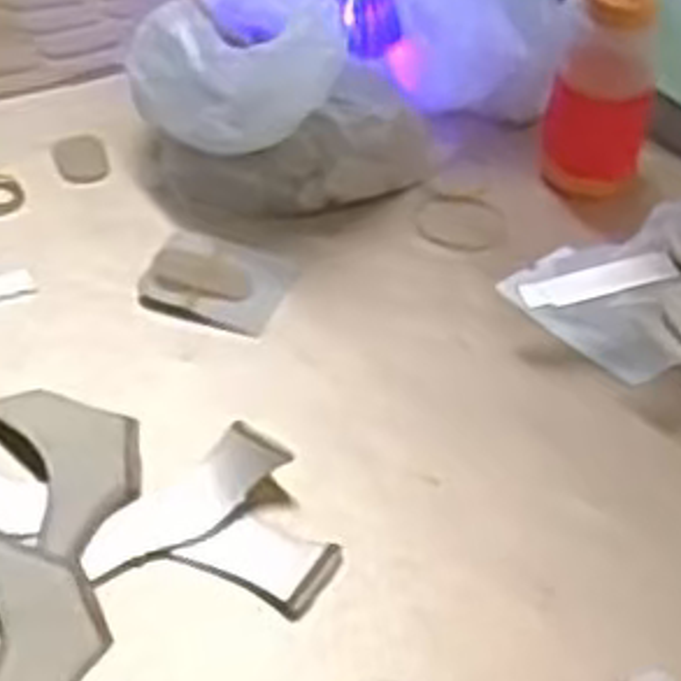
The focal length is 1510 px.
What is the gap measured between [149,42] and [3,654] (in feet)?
1.038

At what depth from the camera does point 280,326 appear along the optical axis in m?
0.679

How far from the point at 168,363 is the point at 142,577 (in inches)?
4.44

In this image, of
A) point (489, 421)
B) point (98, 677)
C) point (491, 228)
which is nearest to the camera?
point (98, 677)

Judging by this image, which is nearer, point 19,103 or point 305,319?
point 305,319

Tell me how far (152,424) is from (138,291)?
82 millimetres

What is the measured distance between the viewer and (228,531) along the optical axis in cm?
59.6

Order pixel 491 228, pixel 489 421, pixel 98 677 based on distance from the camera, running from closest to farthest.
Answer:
1. pixel 98 677
2. pixel 489 421
3. pixel 491 228

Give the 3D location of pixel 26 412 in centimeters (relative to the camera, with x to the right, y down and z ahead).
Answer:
(-12.7, 2.9, 62.7)

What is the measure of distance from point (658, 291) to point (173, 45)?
0.256m

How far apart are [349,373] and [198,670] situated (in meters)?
0.162

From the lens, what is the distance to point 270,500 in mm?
609

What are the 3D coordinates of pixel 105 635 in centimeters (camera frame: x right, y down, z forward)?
(-8.5, 10.7, 55.9)

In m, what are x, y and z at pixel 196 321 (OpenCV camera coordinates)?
(-0.063, -0.008, 0.678)

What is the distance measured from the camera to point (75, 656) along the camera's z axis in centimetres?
55.0

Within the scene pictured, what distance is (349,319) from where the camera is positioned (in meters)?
0.686

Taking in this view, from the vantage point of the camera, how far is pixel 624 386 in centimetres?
66.8

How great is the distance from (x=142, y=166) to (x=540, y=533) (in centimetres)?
28.5

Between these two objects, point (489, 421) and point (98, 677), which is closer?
point (98, 677)

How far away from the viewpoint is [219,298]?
2.263 feet

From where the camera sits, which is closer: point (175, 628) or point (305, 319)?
point (175, 628)

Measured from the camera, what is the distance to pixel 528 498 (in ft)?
2.027

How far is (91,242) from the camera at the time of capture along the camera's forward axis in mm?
721
